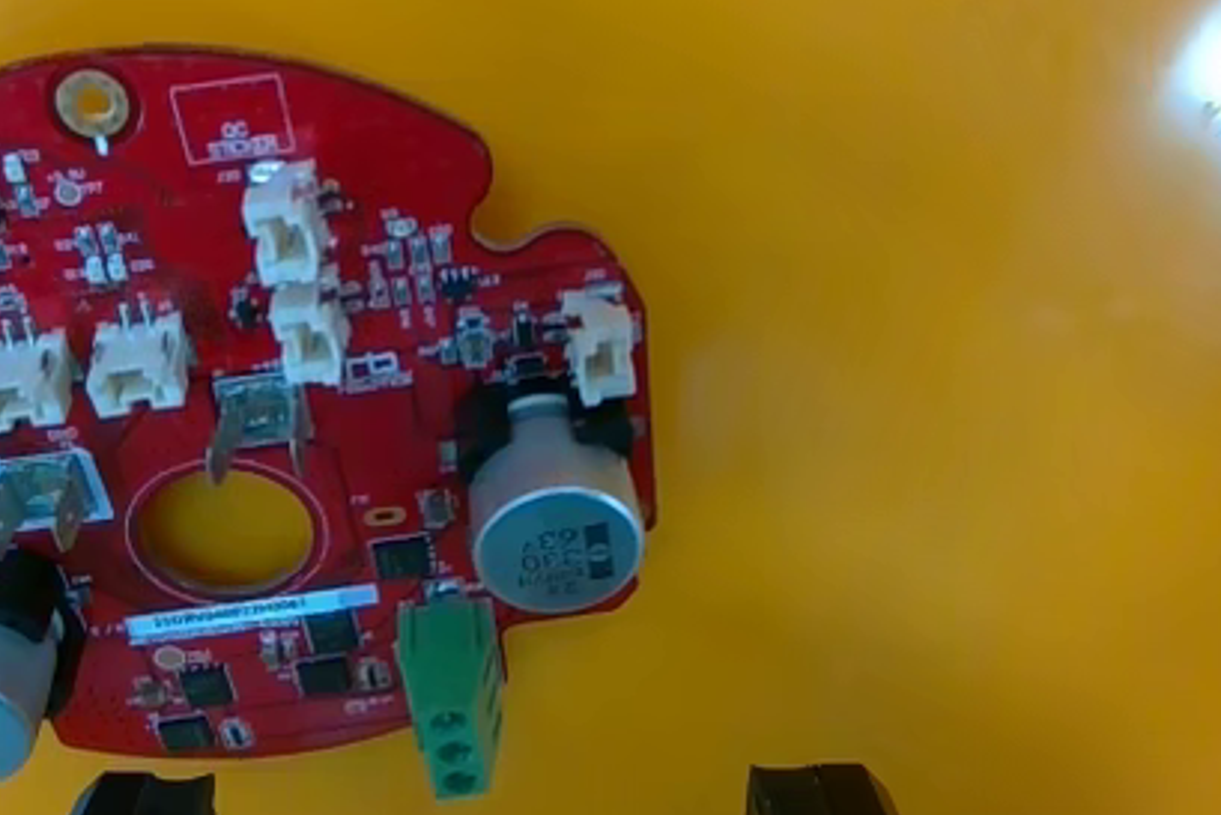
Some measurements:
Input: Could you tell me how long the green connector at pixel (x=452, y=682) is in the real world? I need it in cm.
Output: 2 centimeters
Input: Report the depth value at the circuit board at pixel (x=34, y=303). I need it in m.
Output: 0.11 meters
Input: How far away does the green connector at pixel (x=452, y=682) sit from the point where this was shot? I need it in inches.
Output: 5 inches
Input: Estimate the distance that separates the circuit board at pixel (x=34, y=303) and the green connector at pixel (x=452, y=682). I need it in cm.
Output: 6 centimeters
